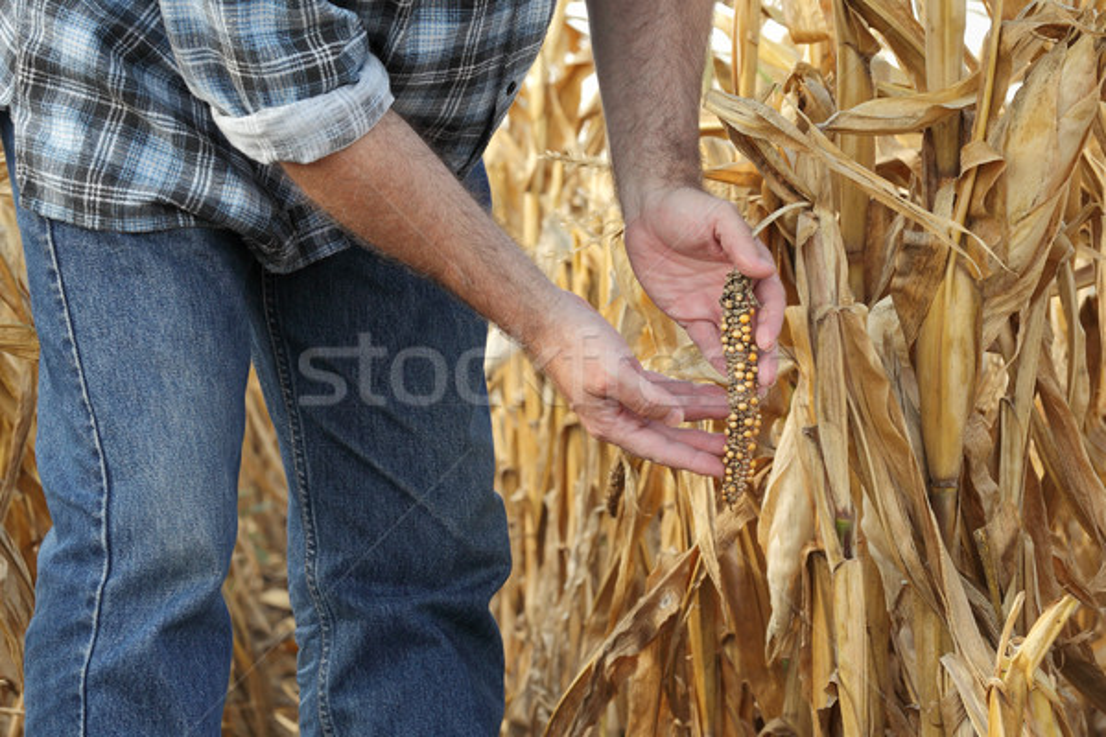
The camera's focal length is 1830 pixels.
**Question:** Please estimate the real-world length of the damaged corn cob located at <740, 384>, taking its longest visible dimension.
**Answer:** 0.6 ft

